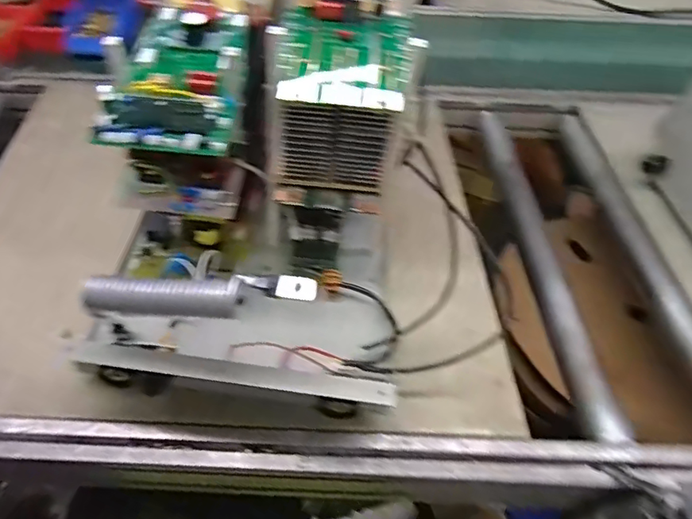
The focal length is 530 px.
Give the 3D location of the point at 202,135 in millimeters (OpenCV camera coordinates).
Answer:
(-128, -110, 451)

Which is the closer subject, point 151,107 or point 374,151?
point 151,107

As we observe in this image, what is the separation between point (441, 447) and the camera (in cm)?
55.5

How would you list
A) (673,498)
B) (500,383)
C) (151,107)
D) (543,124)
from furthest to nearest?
(543,124) > (500,383) > (673,498) > (151,107)

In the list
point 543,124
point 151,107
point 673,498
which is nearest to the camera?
point 151,107

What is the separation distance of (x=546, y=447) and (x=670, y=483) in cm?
11.4

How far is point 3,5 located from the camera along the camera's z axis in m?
0.875

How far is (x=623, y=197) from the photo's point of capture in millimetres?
828

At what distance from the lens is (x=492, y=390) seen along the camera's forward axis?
579 millimetres

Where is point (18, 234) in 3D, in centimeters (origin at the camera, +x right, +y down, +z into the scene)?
(-45.1, -3.4, 68.5)

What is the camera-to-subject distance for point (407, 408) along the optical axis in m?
0.569

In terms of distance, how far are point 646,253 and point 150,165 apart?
0.663 meters

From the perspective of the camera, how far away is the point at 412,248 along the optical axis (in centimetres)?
68.2

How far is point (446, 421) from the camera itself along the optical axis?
56.8 cm

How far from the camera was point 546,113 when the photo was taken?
3.195ft

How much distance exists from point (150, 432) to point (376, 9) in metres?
0.507

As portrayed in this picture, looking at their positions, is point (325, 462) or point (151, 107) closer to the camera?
point (151, 107)

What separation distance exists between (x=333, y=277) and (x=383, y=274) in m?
0.074

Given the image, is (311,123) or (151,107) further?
(311,123)

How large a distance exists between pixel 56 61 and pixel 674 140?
1.018 m

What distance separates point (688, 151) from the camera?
30.14 inches

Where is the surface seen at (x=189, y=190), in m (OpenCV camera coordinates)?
(-0.162, -0.072, 0.529)

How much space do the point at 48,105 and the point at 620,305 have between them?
0.980 metres
